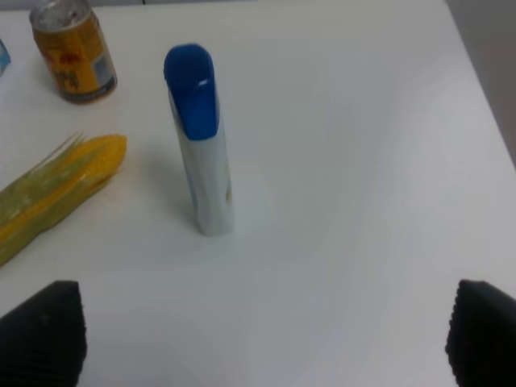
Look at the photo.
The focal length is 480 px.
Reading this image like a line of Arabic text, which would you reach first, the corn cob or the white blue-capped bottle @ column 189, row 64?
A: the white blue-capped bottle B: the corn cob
A
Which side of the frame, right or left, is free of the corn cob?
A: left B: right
B
